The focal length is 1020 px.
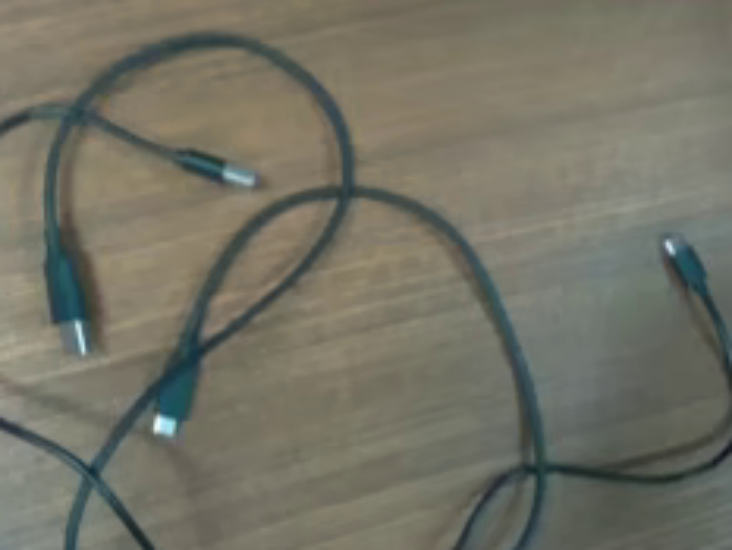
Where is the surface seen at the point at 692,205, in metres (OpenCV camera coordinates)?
(0.149, -0.031, 0.465)

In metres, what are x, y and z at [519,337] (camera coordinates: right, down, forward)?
(0.066, 0.027, 0.437)

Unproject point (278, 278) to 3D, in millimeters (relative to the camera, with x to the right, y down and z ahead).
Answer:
(-36, 1, 417)

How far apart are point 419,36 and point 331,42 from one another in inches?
1.55

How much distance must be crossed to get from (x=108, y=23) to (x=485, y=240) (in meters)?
0.180

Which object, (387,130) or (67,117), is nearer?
(67,117)

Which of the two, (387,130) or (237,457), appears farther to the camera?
(387,130)

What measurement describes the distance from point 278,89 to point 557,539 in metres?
0.223

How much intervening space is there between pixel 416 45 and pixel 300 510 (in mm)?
203

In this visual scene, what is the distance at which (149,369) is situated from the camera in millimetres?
400

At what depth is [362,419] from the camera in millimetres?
417

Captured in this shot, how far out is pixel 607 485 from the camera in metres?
0.437

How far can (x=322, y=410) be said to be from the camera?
413 mm

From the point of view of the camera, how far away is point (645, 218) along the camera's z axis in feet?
1.505

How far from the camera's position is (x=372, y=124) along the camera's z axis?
0.435 m

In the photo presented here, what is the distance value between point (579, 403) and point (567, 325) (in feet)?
0.113

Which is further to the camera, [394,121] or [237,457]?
[394,121]

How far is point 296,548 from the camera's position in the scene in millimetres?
403

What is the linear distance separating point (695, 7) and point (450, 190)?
153mm

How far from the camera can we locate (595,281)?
1.473 feet

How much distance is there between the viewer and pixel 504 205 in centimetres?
44.4
